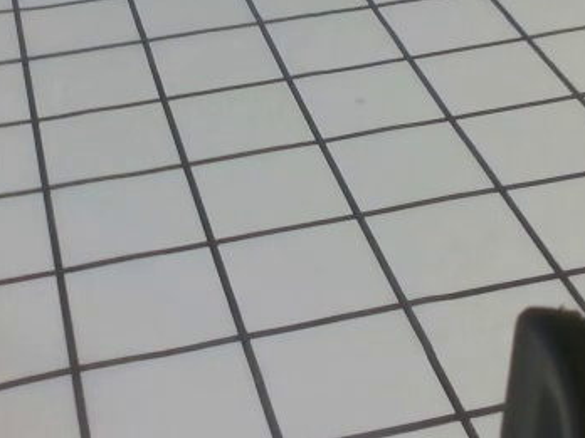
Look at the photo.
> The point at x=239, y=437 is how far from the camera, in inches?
10.3
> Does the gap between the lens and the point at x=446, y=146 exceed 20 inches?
no
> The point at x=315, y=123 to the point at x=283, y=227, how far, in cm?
5.3
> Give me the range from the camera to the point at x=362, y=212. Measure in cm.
32.2
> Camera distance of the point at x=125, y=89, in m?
0.365
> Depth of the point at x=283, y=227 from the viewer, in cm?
31.6
